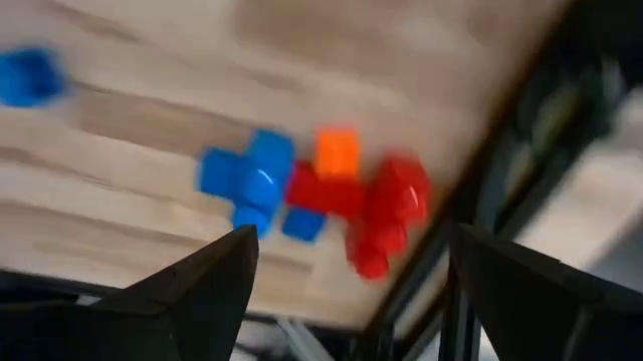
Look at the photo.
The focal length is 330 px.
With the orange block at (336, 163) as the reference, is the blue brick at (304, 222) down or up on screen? down
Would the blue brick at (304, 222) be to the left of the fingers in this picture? Yep
